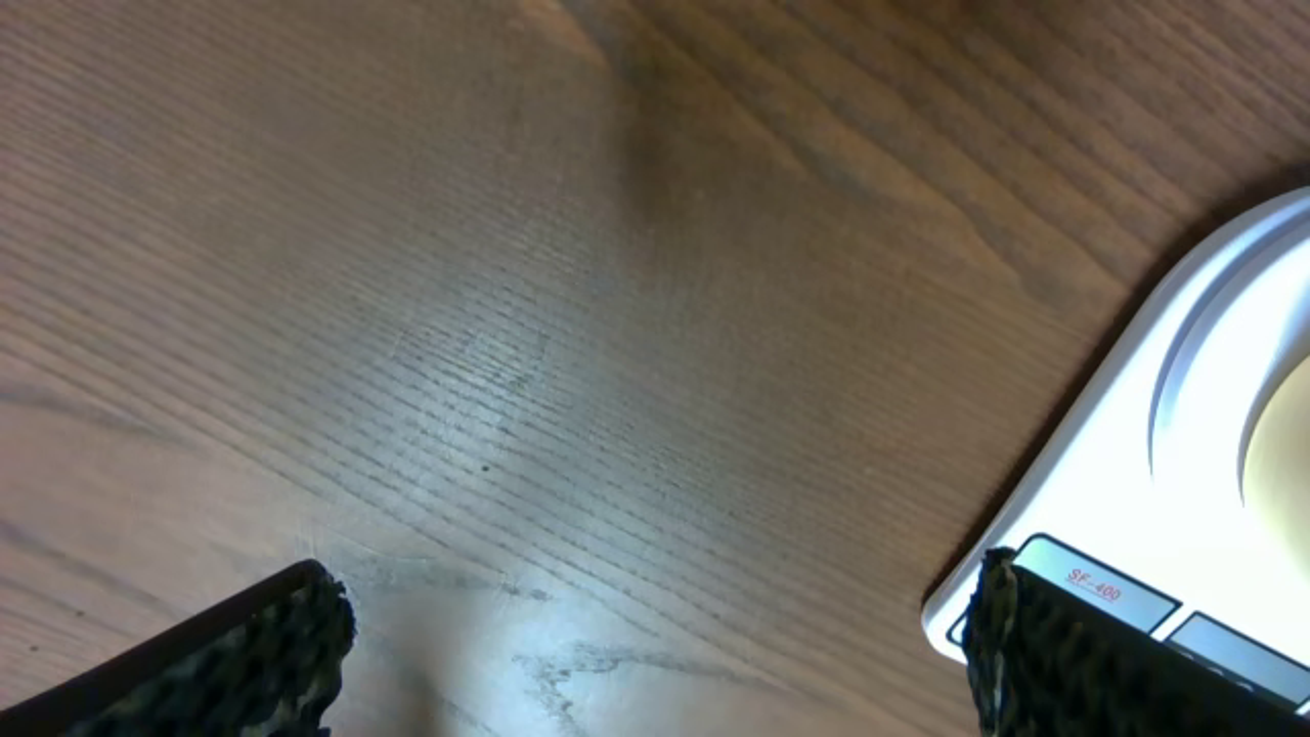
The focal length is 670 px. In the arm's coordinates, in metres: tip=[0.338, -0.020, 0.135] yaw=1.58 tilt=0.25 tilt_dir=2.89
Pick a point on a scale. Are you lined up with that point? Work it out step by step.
Scale: pixel (1126, 521)
Going straight down, the gripper lands at: (630, 377)
Error right in the image ≈ 0.173 m
Error up in the image ≈ -0.046 m
Image right, in the arm's axes = (cos(yaw), sin(yaw)) = (cos(1.58), sin(1.58)) = (-0.009, 1.000)
Image up, in the arm's axes = (-sin(yaw), cos(yaw)) = (-1.000, -0.009)
Move = error right × image right + error up × image up = 0.173 × (-0.009, 1.000) + (-0.046) × (-1.000, -0.009) = (0.044, 0.173) m
Target = tip + move = (0.338, -0.020) + (0.044, 0.173) = (0.382, 0.153) m
Length of the move = √(0.044² + 0.173²) = 0.179 m
Lined up (within 0.02 m)? 0.179 ≥ 0.02, so no
